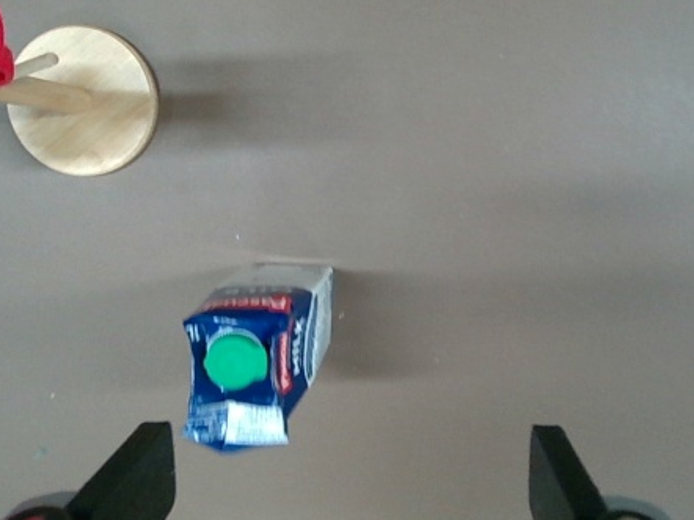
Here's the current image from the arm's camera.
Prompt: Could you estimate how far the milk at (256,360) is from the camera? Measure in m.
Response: 0.358m

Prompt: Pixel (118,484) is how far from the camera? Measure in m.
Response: 0.126m

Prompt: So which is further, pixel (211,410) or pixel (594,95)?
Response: Pixel (594,95)

